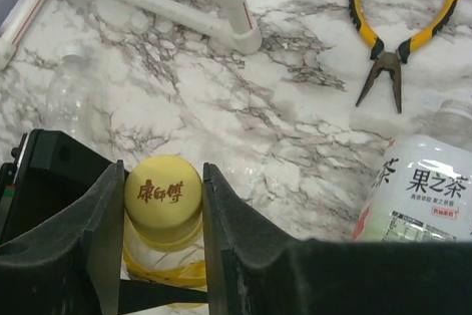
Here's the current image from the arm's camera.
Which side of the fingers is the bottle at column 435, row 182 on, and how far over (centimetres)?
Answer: About 21.4 centimetres to the right.
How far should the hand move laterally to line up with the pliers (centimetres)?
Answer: About 22.9 centimetres to the right.
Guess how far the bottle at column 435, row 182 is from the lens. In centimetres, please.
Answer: 32.1 centimetres or so.
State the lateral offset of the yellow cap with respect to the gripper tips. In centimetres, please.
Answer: It comes to 0.1 centimetres to the left.
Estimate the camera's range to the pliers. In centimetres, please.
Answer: It's 42.6 centimetres away.
